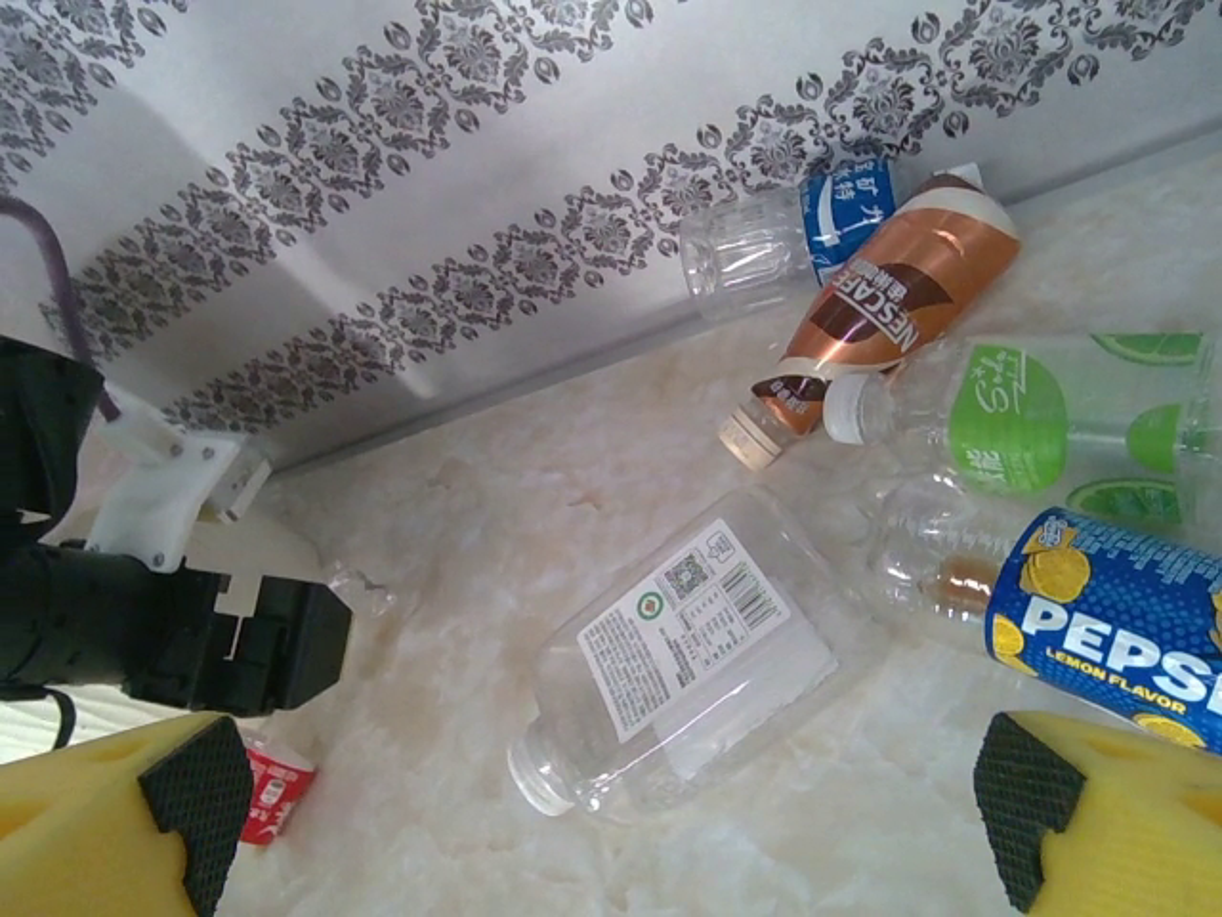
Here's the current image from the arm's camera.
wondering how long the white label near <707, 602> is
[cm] 8.4 centimeters
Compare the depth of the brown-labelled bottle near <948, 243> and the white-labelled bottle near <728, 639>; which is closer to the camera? the white-labelled bottle
